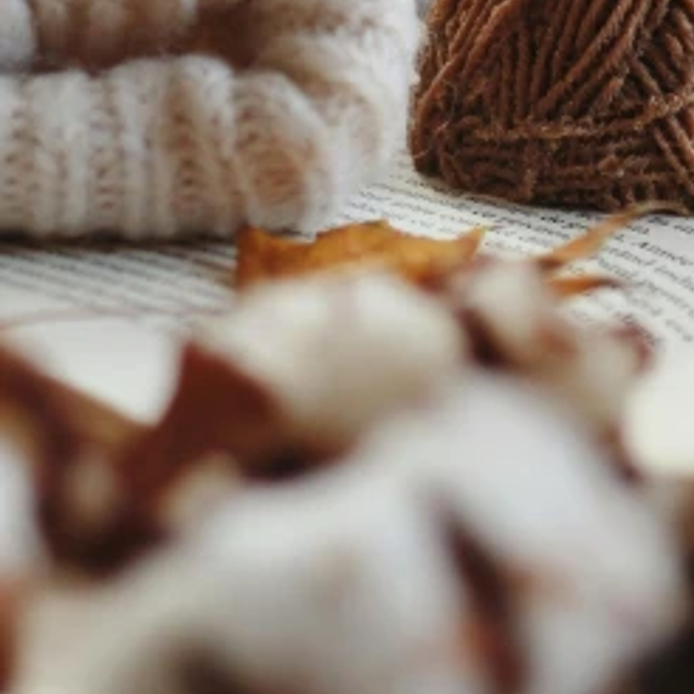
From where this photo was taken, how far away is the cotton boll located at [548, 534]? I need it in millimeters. 347 mm
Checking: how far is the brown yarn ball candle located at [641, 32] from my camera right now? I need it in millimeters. 496 mm
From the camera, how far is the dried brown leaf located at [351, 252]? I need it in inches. 18.7 in
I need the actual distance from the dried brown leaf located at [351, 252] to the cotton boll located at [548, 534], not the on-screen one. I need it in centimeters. 13.5 cm
